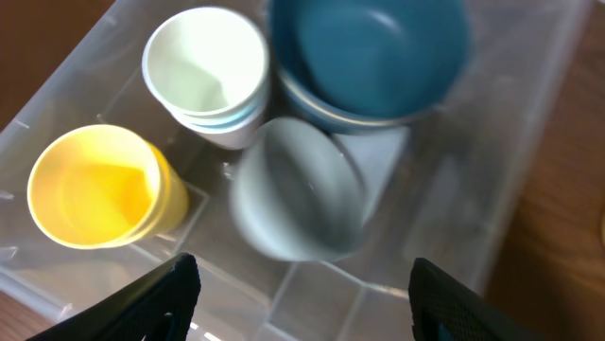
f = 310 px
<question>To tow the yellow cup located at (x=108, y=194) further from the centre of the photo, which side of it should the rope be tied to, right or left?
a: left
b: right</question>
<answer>a: left</answer>
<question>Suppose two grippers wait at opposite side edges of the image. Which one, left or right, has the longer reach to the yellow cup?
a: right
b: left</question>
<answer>a: right</answer>
